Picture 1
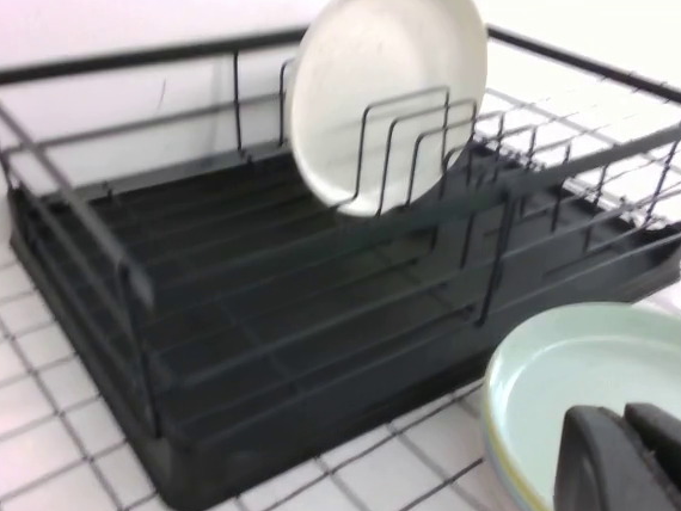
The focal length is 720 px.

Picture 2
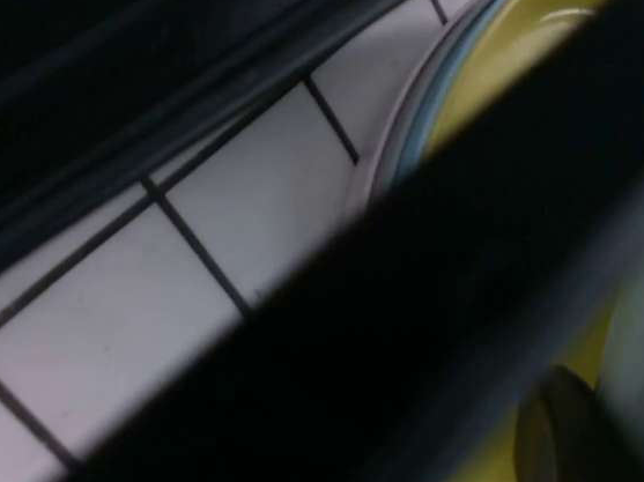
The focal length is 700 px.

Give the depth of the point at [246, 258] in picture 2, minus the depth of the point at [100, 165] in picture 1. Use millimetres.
-379 mm.
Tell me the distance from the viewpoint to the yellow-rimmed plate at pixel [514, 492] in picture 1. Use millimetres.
Around 323 mm.
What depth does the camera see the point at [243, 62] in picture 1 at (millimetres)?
Around 595 mm.
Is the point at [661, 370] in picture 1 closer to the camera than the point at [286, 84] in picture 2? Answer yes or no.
No.
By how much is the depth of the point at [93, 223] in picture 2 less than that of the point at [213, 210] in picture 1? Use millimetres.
414 mm.
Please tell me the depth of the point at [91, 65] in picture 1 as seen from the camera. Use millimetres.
Around 509 mm.
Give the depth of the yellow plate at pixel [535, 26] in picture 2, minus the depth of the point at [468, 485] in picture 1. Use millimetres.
-179 mm.
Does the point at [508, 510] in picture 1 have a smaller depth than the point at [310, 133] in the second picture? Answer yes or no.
No.
